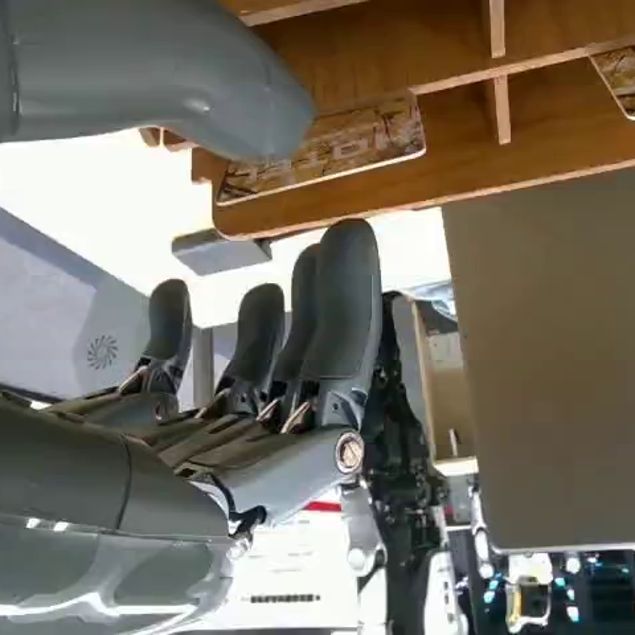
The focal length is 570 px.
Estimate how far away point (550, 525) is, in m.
0.229
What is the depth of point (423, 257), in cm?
52.1
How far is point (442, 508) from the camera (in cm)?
225.3
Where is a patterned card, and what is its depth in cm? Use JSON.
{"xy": [369, 138], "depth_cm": 14.4}
